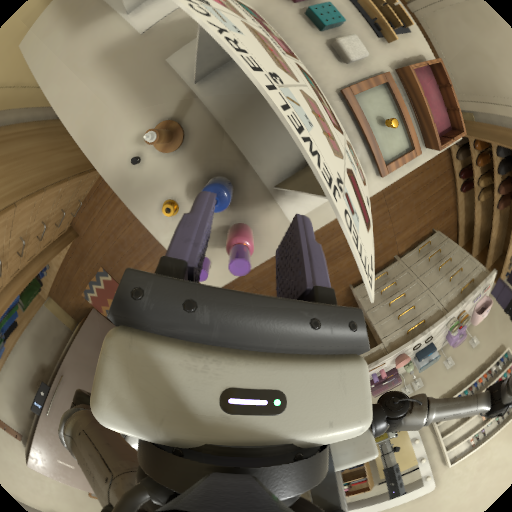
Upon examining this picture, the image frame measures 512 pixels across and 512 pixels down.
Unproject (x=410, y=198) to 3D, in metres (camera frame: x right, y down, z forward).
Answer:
(1.203, -0.448, 1.253)

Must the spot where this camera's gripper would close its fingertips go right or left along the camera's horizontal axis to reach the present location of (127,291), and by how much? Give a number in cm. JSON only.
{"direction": "left", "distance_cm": 3.7}

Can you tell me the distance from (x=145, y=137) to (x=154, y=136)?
23 millimetres

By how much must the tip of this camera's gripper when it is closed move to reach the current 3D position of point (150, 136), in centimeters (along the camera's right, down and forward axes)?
(-14.8, -15.3, 10.7)

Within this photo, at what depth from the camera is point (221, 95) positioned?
28.1 centimetres

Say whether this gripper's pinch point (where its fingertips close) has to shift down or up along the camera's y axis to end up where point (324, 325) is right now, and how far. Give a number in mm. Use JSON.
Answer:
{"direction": "down", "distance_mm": 44}

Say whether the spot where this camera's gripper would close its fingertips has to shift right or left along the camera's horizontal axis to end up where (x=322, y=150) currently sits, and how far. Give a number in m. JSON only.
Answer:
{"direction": "right", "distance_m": 0.056}

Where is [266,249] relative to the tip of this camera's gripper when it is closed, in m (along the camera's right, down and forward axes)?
(0.027, 0.005, 0.324)

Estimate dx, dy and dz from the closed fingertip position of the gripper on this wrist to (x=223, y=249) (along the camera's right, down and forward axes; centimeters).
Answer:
(-6.7, 0.5, 31.8)

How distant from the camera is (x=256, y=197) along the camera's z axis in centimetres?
39.1

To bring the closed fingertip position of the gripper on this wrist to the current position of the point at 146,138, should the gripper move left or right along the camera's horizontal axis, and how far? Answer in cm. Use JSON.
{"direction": "left", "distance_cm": 15.3}

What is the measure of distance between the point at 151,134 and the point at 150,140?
0.040 feet

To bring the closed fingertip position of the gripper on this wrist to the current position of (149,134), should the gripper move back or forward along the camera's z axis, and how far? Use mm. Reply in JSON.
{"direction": "forward", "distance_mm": 105}

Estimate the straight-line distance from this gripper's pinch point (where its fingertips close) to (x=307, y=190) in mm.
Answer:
175

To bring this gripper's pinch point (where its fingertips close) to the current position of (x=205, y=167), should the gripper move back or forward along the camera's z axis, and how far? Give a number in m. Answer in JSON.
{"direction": "forward", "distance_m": 0.223}

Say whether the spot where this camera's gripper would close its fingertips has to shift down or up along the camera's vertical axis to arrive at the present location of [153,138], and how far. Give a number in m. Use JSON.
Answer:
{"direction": "up", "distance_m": 0.156}

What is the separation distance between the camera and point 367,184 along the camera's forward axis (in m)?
0.349

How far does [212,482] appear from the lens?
0.017m

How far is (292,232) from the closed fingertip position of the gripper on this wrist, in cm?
2.8

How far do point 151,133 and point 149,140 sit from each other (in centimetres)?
1.1
